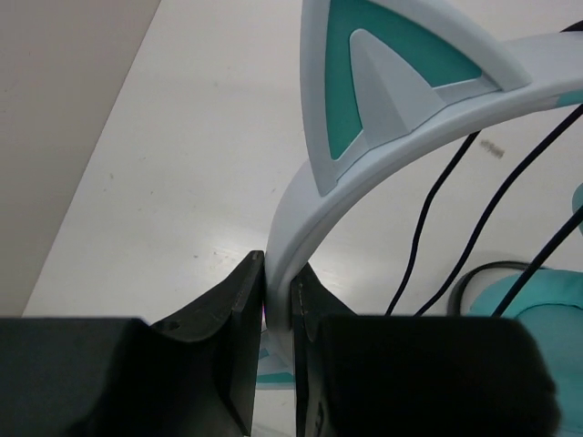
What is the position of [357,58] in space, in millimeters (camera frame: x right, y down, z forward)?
(15, -37, 82)

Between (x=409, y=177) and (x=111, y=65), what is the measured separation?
0.463 meters

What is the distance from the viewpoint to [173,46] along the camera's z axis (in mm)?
570

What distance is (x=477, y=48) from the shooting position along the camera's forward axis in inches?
3.19

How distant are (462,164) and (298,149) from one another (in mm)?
211

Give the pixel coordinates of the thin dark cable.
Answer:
(423, 218)

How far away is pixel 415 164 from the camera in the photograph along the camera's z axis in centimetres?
45.8

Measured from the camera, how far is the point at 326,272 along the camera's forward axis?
43.4 centimetres

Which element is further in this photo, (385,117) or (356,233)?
(356,233)

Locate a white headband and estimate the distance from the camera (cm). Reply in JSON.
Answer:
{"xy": [364, 150], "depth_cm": 9.3}

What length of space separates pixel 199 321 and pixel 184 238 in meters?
0.411

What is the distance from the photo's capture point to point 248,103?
1.706ft

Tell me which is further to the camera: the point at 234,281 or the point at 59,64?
the point at 59,64

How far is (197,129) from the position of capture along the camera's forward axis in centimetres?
51.8

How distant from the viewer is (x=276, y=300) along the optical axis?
0.124 meters

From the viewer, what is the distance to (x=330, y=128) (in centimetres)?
9.0

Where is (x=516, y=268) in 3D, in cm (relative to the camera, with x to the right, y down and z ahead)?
(25.2, 5.2, 39.8)

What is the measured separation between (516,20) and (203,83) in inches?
18.01

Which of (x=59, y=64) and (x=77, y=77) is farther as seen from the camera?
(x=77, y=77)

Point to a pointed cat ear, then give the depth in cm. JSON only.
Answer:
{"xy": [383, 82], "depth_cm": 8.4}

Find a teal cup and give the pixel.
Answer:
(537, 291)
